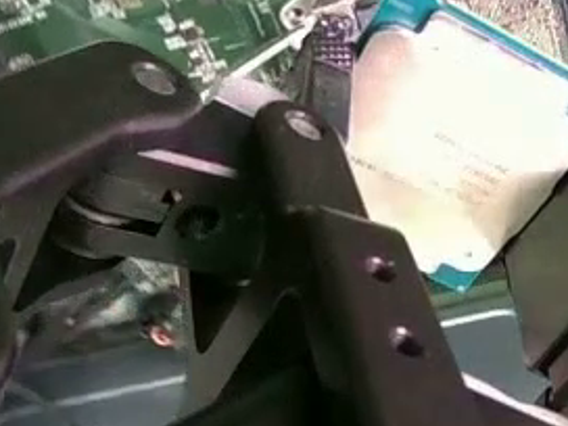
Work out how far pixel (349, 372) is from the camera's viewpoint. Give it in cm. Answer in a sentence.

Pixel (349, 372) appears at a camera distance of 7.2 cm.

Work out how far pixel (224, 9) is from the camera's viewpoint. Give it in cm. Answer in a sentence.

Looking through the camera, pixel (224, 9) is about 24.4 cm away.

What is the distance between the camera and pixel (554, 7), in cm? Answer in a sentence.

Pixel (554, 7) is at a depth of 22.4 cm.

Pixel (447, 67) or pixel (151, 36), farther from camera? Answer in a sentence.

Given pixel (447, 67) and pixel (151, 36), the farther one from the lens is pixel (151, 36).

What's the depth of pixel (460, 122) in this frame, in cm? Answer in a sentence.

Pixel (460, 122) appears at a camera distance of 14.0 cm.

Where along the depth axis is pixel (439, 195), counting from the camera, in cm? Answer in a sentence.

From the lens, pixel (439, 195) is about 14.9 cm away.

